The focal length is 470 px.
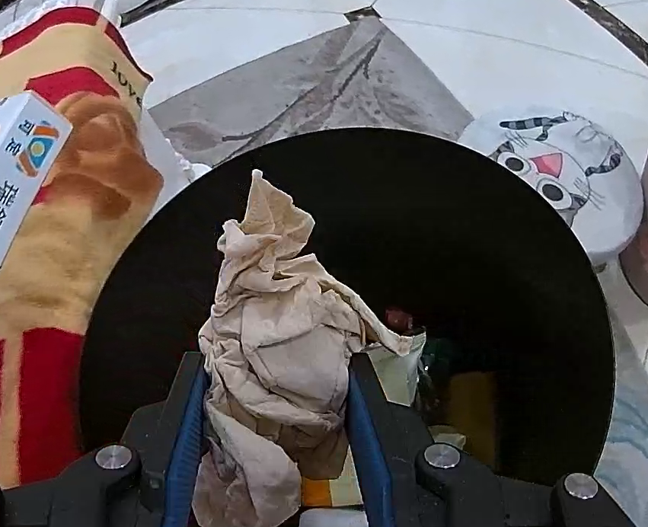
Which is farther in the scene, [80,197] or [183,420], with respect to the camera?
[80,197]

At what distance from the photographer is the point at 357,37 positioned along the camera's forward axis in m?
1.055

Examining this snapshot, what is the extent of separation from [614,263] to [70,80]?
73.6 centimetres

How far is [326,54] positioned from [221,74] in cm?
26.9

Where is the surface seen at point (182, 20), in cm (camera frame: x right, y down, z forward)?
(-44.5, -79.7, 133.8)

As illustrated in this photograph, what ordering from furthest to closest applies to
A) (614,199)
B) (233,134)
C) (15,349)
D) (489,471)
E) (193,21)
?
(193,21), (233,134), (614,199), (15,349), (489,471)

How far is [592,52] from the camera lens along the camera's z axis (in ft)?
2.899

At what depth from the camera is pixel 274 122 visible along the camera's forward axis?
943mm

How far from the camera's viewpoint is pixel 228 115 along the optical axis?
98.8 centimetres

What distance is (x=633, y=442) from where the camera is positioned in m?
0.496

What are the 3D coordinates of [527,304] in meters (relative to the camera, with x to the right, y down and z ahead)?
(0.092, 0.019, 0.197)

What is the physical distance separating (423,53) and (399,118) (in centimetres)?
23.1

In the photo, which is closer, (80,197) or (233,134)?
(80,197)

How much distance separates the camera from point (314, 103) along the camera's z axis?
3.107 ft

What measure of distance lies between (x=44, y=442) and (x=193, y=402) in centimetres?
9.5

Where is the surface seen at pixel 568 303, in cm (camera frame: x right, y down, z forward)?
(9.4, 1.6, 16.3)

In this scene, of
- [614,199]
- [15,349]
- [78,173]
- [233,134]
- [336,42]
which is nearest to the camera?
[15,349]

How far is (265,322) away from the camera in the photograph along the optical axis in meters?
0.103

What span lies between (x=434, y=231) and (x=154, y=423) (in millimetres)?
172

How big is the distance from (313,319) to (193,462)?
41 millimetres

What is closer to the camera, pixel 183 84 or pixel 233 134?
pixel 233 134

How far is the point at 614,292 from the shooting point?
60.9 centimetres

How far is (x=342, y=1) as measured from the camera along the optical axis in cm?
117.5
